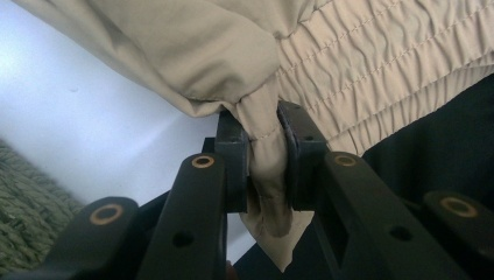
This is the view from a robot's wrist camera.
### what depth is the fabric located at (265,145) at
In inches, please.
3.5 inches

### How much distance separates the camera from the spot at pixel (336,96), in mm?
132 millimetres

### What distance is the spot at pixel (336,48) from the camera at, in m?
0.126 metres

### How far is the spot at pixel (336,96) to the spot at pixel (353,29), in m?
0.034 metres

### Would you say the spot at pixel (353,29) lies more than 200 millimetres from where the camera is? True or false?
false

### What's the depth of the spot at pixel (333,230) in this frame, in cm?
7.2 centimetres

